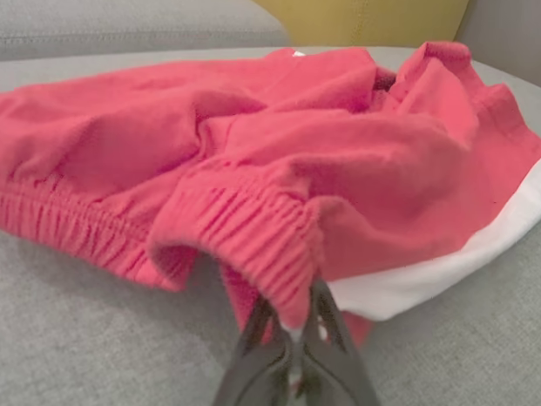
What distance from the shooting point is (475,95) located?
0.288 metres

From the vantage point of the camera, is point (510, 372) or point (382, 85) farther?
point (382, 85)

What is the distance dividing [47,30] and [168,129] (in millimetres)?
451

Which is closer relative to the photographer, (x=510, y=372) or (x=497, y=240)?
(x=510, y=372)

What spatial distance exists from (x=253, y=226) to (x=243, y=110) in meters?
0.095

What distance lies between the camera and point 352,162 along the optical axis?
14.7 centimetres

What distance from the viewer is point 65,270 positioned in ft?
0.503

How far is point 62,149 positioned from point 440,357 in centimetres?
15.6

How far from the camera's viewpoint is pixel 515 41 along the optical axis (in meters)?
0.797

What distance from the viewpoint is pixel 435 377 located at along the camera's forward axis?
0.496 ft

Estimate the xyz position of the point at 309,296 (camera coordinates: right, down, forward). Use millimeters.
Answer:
(9, 21, 95)

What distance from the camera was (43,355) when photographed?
12.6cm

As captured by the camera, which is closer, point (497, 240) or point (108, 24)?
point (497, 240)

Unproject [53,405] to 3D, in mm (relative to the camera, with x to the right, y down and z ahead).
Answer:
(-61, 57, 115)

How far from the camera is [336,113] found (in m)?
0.157

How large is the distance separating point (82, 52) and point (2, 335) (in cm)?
48.0

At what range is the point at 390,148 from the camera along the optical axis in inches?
6.35

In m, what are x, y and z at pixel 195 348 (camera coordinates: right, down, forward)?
(-0.025, 0.048, 0.138)

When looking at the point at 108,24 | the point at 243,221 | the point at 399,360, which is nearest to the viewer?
the point at 243,221

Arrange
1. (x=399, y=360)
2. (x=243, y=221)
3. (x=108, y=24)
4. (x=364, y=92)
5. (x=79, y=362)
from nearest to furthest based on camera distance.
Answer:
(x=243, y=221), (x=79, y=362), (x=399, y=360), (x=364, y=92), (x=108, y=24)

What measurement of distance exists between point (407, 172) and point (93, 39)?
49.4 centimetres

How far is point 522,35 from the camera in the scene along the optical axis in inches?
30.92

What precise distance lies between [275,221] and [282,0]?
776mm
